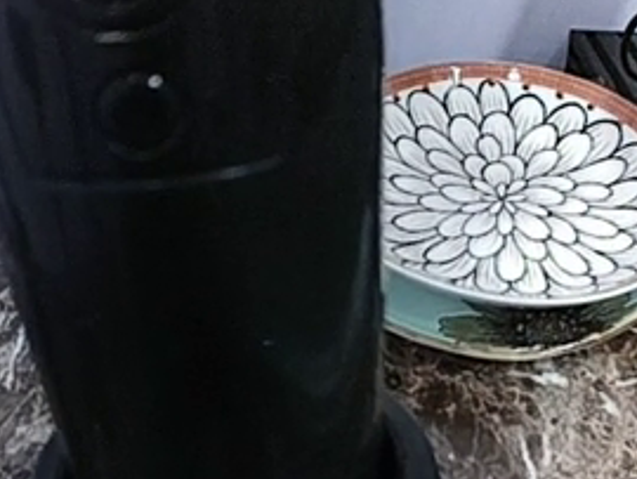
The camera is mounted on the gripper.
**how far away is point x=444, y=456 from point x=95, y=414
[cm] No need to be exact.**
Straight line: 30 centimeters.

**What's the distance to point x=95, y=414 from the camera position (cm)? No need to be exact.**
I'd estimate 6 centimeters.

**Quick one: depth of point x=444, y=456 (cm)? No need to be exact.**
Its depth is about 33 centimeters.

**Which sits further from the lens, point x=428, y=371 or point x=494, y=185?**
My answer is point x=494, y=185.

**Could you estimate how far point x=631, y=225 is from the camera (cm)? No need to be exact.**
Estimated at 41 centimeters.

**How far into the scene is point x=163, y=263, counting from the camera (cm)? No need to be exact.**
It's 5 centimeters away.

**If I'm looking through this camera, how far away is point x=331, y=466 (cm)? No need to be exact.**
Estimated at 6 centimeters.

